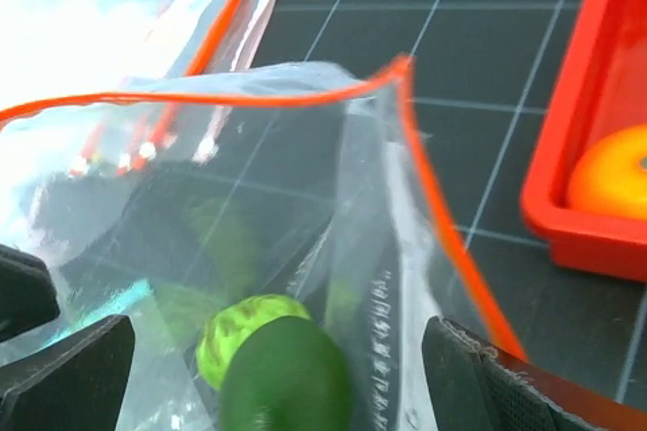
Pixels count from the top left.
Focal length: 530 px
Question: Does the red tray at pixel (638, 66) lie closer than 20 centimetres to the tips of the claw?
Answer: no

